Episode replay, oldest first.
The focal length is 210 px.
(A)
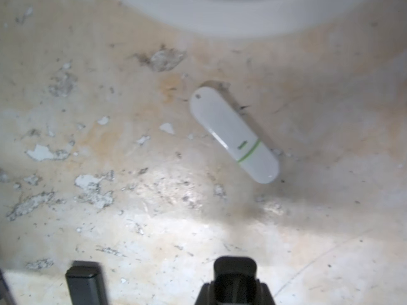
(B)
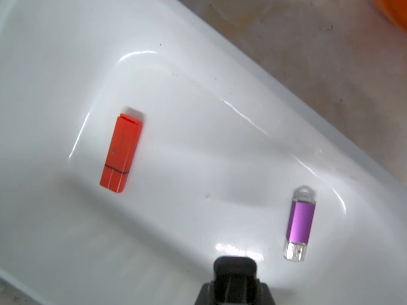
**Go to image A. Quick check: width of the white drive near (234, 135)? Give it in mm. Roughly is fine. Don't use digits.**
seventeen millimetres

